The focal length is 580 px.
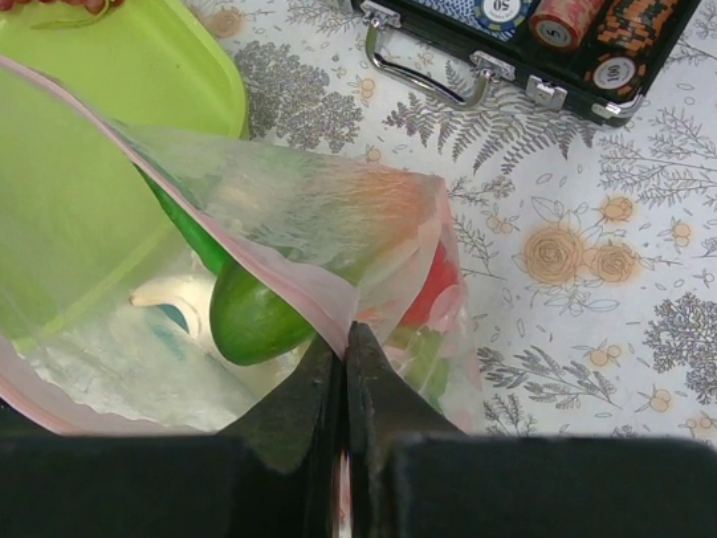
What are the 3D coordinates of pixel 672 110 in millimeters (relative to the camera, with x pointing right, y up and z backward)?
(228, 115, -416)

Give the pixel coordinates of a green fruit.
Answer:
(256,320)

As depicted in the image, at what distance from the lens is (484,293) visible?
0.417m

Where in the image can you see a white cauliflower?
(167,296)

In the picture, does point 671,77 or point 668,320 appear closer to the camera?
point 668,320

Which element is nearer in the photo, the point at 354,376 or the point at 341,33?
the point at 354,376

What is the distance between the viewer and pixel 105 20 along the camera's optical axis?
50.6 centimetres

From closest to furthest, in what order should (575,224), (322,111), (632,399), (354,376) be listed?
(354,376) < (632,399) < (575,224) < (322,111)

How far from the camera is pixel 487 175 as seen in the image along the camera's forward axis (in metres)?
0.431

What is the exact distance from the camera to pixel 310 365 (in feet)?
0.369

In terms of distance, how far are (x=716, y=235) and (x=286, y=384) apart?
15.62 inches

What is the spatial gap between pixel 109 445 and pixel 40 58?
1.928 ft

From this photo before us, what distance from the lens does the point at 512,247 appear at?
0.419 m

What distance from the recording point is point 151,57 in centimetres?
49.2

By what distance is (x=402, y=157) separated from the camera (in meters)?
0.443

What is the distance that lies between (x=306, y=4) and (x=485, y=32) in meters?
0.156

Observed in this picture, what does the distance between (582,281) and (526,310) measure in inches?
1.73

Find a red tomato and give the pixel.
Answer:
(431, 288)

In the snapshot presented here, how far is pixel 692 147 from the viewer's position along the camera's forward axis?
0.410 metres

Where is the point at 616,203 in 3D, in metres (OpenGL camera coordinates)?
(0.185, 0.047, -0.412)

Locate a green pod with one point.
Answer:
(180, 224)
